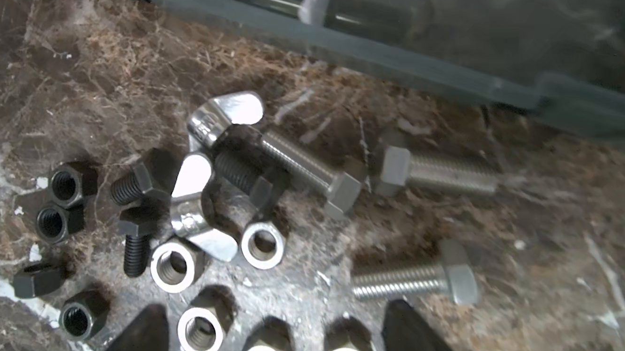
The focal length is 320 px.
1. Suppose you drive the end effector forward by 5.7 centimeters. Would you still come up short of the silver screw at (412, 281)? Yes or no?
No.
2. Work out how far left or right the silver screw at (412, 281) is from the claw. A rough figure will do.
6 centimeters to the right.
